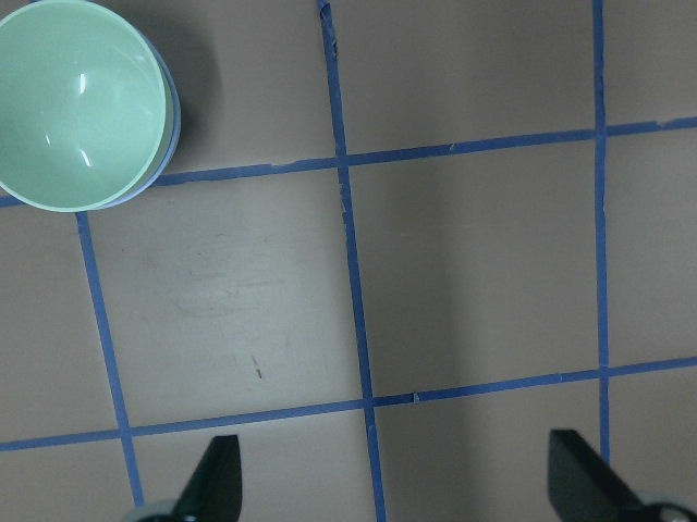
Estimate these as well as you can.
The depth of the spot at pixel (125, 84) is 429mm.
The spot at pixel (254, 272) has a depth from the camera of 476mm.
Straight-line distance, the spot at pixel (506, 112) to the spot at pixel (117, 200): 341mm.
